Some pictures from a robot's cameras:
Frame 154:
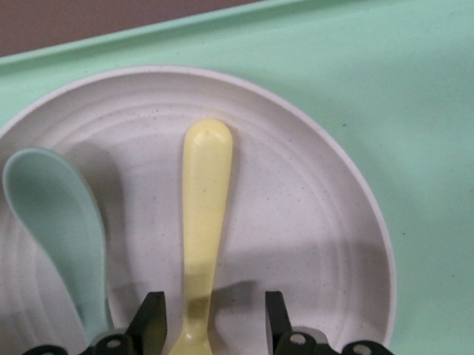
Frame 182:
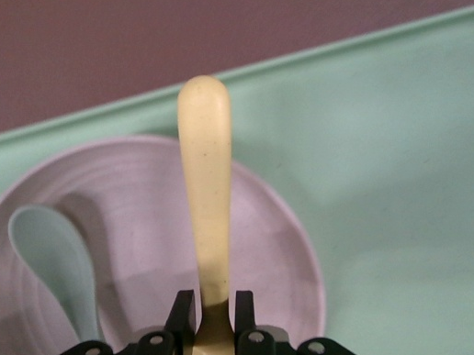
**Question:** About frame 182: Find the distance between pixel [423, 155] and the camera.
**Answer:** Close to 21 centimetres.

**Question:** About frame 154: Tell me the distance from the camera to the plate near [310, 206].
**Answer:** 17 centimetres, roughly.

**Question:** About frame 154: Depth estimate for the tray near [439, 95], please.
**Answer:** About 16 centimetres from the camera.

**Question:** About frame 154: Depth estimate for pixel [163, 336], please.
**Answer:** Approximately 15 centimetres.

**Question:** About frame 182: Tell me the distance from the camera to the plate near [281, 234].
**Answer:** Estimated at 21 centimetres.

